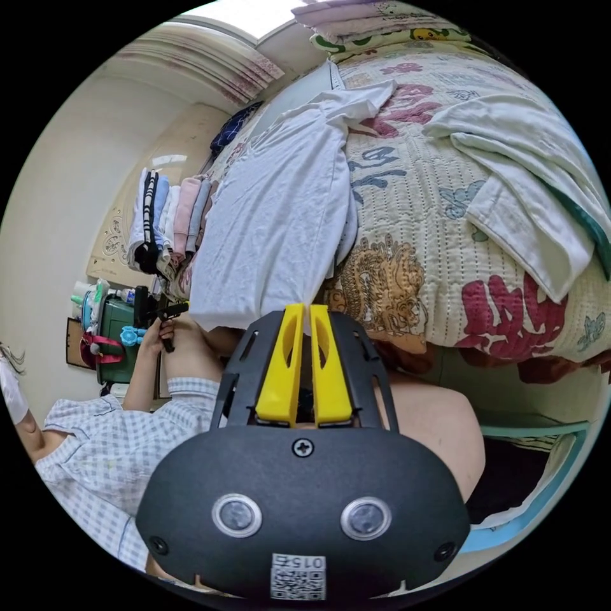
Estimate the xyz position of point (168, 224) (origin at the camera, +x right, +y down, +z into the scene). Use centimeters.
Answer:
(-68.7, -43.0, 69.0)

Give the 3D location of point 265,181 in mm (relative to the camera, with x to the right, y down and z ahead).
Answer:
(-116, -365, 430)

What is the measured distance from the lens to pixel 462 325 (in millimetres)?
175

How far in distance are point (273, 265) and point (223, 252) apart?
267mm

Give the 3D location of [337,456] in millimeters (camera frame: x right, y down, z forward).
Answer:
(9, 43, 43)

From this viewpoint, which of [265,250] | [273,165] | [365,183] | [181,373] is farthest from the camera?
[181,373]

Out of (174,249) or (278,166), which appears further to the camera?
(174,249)

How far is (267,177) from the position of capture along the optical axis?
1.394ft

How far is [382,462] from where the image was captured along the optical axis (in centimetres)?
3.9

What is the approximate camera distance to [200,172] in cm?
152.5

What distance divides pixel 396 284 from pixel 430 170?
195 millimetres

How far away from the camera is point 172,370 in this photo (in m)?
0.666

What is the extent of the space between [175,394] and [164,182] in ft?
3.551

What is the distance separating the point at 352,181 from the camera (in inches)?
10.66

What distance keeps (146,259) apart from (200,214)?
373 mm

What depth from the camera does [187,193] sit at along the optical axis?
0.763 m

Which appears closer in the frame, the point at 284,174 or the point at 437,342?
the point at 437,342

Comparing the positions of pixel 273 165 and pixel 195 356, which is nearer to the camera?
pixel 273 165

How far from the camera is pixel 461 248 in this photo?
0.165m

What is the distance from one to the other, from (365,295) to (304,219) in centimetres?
17.3

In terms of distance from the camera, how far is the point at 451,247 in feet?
0.566

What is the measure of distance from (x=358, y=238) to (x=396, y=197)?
0.294 feet

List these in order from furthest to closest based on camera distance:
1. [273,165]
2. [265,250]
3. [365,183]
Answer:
1. [273,165]
2. [265,250]
3. [365,183]
